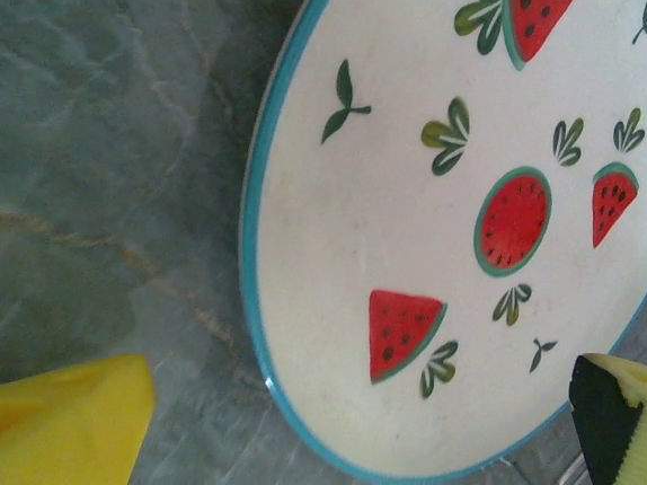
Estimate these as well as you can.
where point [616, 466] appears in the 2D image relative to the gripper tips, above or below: below
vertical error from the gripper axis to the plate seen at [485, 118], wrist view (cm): up by 4.1
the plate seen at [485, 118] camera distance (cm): 13.1
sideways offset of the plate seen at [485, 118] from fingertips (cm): right by 3.6
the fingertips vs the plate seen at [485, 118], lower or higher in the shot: lower
